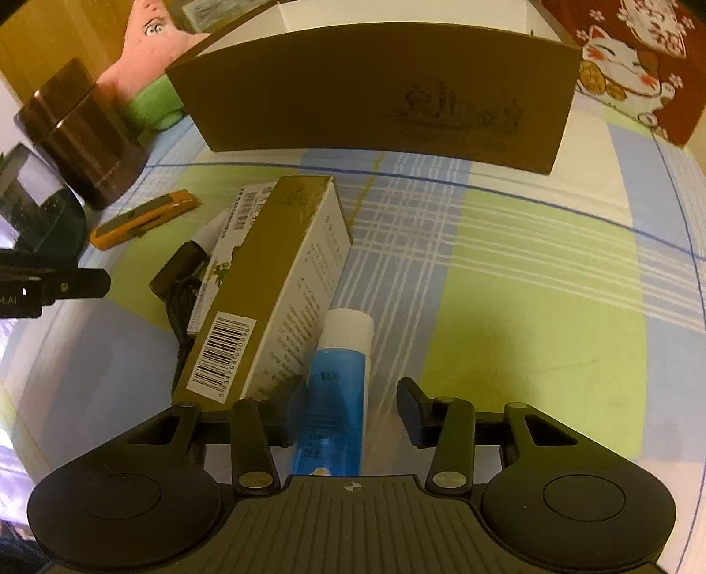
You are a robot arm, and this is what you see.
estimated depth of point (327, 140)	27.0cm
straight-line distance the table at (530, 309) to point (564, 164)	15.7cm
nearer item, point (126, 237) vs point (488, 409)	point (488, 409)
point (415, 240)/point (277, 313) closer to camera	point (277, 313)
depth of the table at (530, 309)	18.2cm
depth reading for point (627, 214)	19.7cm
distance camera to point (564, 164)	22.9cm
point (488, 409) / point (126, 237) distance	35.0cm
